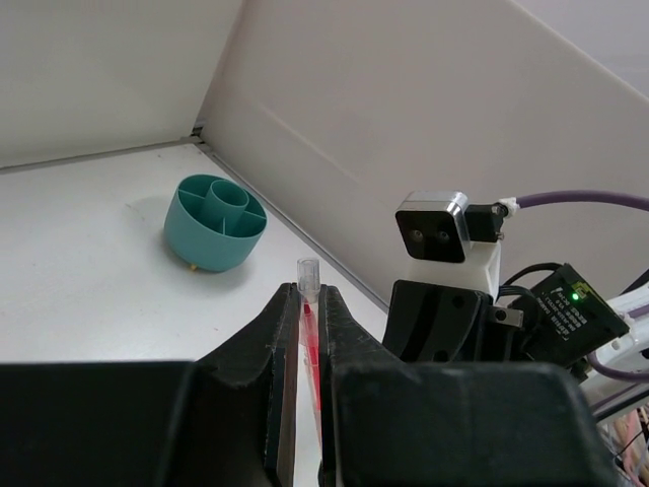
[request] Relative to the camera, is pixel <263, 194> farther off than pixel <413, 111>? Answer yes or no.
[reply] Yes.
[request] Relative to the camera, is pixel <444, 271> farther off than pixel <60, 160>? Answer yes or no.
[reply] No.
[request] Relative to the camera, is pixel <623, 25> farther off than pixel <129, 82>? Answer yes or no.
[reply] Yes.
